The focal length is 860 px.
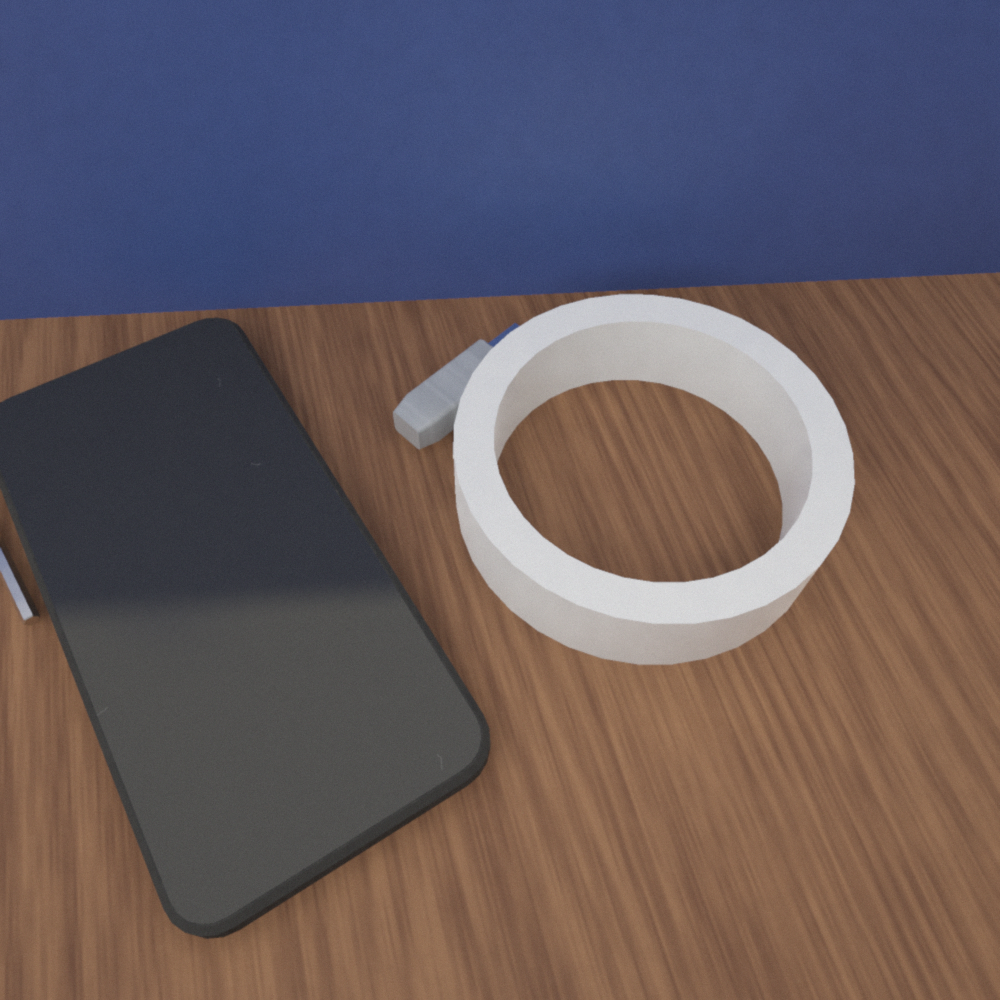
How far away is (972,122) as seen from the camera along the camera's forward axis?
0.731ft

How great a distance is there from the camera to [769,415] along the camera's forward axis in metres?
0.225

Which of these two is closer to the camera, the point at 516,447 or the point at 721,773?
the point at 721,773

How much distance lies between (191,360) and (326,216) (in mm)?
54

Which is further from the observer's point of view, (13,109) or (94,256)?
(94,256)

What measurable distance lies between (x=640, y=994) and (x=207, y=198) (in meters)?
0.211

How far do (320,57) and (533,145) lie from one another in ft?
0.182

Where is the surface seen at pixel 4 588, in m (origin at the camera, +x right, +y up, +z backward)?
(-0.121, -0.022, -0.210)

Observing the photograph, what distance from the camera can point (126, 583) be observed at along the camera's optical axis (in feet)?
0.663

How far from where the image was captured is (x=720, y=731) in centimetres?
19.4

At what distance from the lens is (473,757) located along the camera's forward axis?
18.2 cm

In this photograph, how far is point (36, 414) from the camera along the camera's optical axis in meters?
0.227

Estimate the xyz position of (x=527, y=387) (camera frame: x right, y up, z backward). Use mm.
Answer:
(7, 30, -228)

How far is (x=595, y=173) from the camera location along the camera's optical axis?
0.227 metres

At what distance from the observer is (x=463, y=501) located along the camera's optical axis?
0.201m

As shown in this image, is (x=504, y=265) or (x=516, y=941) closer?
(x=516, y=941)

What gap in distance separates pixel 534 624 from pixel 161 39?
155 mm
